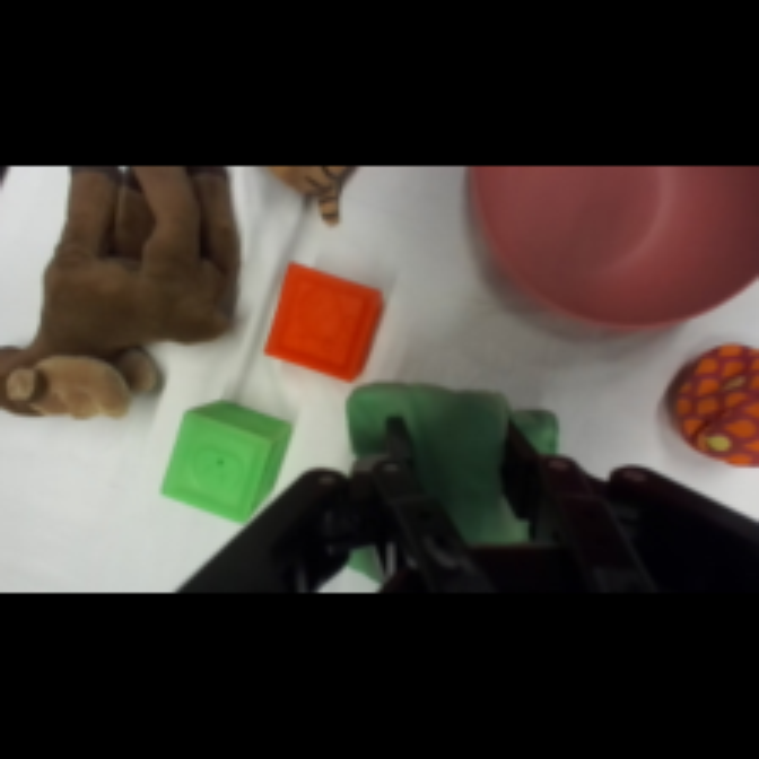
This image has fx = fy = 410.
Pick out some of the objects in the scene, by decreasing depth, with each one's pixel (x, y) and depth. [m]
1. red bowl: [611, 245]; 0.273 m
2. green block: [228, 459]; 0.252 m
3. orange patterned ball: [716, 408]; 0.250 m
4. red orange block: [323, 323]; 0.241 m
5. brown stuffed animal: [147, 255]; 0.238 m

